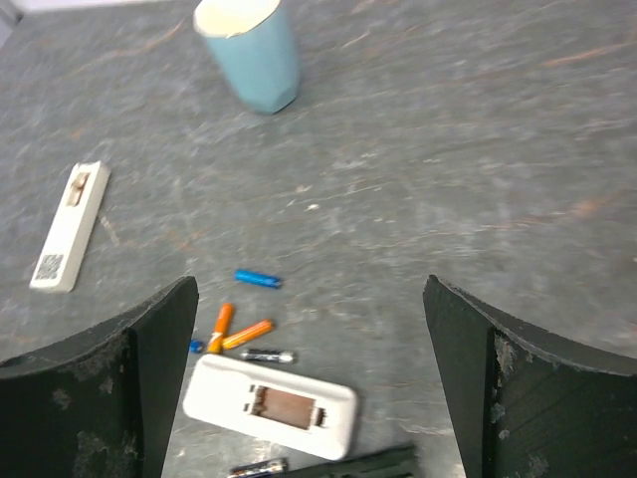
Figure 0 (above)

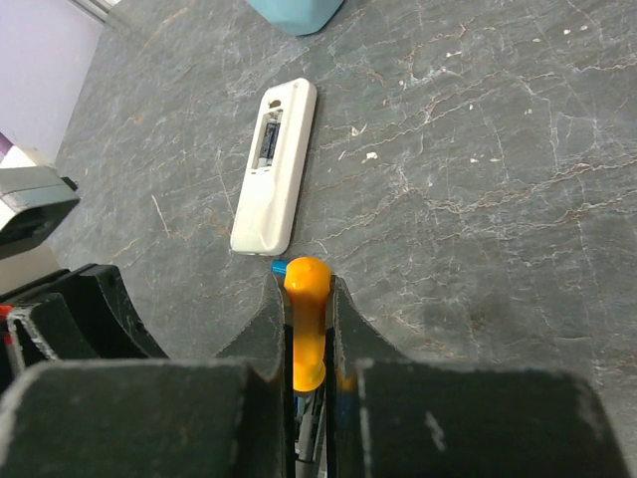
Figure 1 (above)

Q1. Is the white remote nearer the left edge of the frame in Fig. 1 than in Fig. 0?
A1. No

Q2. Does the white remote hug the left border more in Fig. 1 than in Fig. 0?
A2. No

